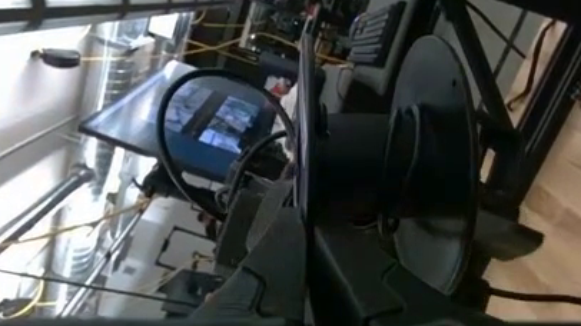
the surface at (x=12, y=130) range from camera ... 356 cm.
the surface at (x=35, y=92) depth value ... 372 cm.
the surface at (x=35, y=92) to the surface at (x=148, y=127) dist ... 321 cm.
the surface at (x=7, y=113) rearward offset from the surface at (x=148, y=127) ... 236 cm.
